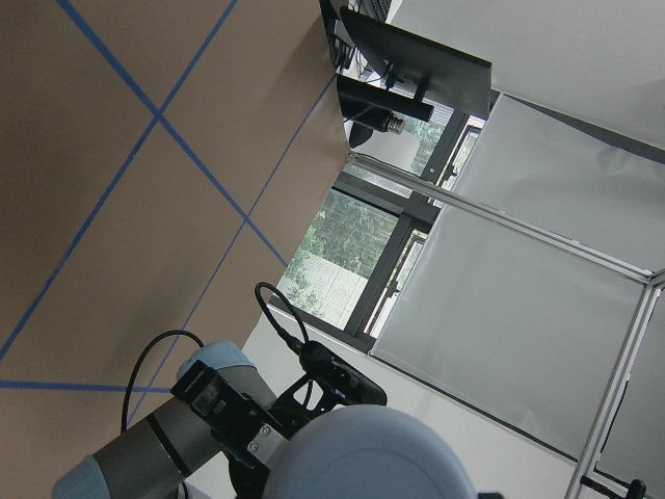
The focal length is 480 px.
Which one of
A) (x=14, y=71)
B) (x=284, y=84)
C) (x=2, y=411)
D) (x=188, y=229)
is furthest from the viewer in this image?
(x=284, y=84)

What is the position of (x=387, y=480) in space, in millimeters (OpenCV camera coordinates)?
(26, 108, 228)

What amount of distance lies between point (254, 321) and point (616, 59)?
203.7cm

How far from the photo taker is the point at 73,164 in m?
0.563

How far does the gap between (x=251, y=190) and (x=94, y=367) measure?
17.24 inches

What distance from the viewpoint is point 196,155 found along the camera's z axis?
0.773 metres

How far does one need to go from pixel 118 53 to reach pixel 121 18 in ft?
0.126

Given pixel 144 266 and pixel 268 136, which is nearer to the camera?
pixel 144 266

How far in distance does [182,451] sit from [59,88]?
399 mm

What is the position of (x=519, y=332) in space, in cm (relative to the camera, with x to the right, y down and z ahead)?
(96.7, 41.8, 250.1)

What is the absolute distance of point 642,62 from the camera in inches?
83.92

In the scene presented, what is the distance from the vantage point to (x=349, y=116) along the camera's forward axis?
4.448ft

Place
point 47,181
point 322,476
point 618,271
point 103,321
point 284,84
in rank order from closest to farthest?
point 322,476 < point 47,181 < point 103,321 < point 284,84 < point 618,271

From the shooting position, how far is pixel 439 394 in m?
2.478

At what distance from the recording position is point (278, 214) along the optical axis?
117.0 centimetres

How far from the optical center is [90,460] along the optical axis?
1.536 ft

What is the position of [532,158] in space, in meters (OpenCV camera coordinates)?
(1.137, -0.529, 2.743)

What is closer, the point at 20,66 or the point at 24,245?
the point at 20,66

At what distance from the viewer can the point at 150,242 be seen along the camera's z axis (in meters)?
0.760

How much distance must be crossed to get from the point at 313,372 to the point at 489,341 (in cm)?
227.7

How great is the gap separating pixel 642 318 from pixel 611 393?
0.207 metres

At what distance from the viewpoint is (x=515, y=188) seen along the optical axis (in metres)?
2.719

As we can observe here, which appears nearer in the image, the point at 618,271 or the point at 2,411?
the point at 2,411
